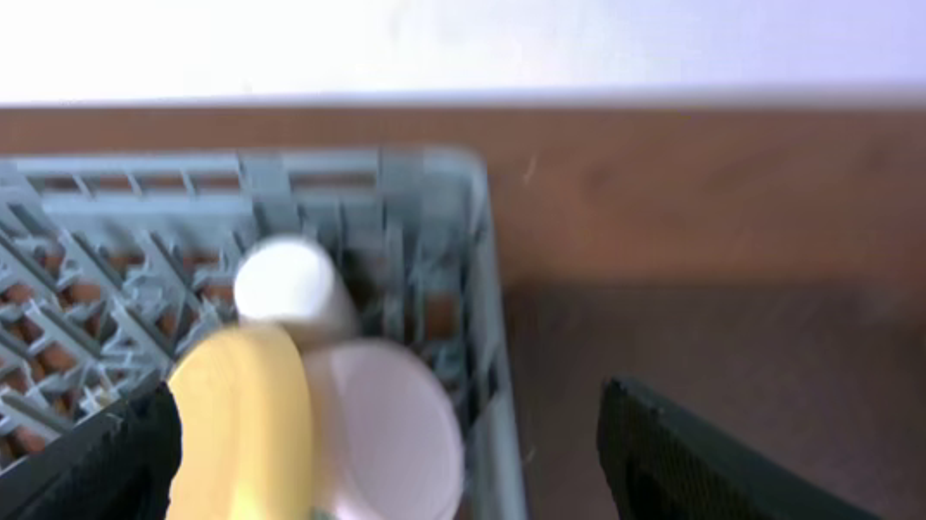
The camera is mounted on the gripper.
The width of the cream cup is 6 cm.
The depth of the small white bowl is 28 cm.
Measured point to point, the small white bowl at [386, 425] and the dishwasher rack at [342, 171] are 17 cm apart.
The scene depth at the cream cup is 31 cm.
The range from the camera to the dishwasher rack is 38 cm.
